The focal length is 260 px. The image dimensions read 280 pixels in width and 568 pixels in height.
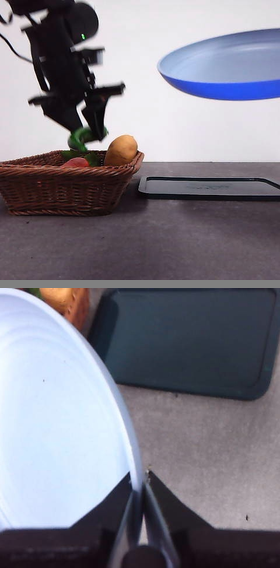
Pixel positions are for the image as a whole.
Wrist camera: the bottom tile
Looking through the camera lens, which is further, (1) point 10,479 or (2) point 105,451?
(1) point 10,479

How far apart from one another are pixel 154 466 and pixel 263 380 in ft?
0.542

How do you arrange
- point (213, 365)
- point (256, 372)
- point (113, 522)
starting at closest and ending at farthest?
point (113, 522) < point (256, 372) < point (213, 365)

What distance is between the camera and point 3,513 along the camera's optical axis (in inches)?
8.49

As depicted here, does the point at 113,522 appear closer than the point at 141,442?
Yes

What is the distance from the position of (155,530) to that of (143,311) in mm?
365

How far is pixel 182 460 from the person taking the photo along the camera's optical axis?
321 mm

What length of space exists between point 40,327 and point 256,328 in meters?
0.278

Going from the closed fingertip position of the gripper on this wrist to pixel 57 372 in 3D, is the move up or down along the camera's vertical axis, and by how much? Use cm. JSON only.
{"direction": "up", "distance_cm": 6.3}

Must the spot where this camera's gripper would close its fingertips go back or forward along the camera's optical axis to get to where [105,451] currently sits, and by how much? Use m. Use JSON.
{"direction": "forward", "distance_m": 0.027}

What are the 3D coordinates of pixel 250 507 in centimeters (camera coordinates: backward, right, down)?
(-28.5, 11.8, 8.5)

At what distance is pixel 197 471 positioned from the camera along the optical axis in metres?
0.312

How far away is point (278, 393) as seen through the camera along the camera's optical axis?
305 mm

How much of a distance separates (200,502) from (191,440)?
7.4 centimetres

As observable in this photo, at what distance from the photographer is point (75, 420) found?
160 millimetres

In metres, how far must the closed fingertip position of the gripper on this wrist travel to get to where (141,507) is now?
0.011

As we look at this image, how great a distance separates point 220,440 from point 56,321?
0.786 ft

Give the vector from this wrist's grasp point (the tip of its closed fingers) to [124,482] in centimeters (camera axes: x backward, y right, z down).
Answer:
(0.9, -0.7, -0.6)

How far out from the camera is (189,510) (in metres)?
0.091

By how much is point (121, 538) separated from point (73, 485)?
0.093 meters

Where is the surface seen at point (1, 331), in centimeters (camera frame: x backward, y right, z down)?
(-16.6, -8.7, -6.1)

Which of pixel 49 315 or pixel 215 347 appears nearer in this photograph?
pixel 49 315

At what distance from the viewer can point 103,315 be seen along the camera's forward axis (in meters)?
0.419

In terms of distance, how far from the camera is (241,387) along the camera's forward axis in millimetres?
316

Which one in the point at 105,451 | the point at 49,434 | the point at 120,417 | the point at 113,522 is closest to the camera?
the point at 113,522

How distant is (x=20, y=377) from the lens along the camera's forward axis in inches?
7.04

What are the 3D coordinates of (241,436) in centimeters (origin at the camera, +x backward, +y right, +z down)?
(-30.6, 11.7, 1.0)
